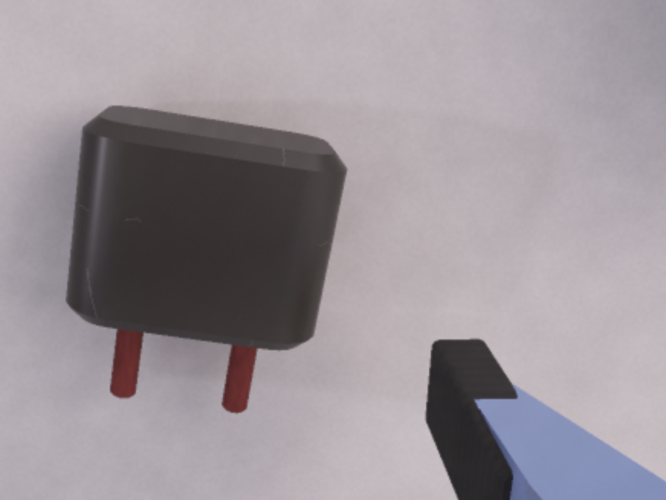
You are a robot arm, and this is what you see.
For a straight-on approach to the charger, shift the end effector 0.4 centimeters to the right and 2.3 centimeters up.
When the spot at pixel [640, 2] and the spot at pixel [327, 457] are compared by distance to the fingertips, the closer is the spot at pixel [327, 457].
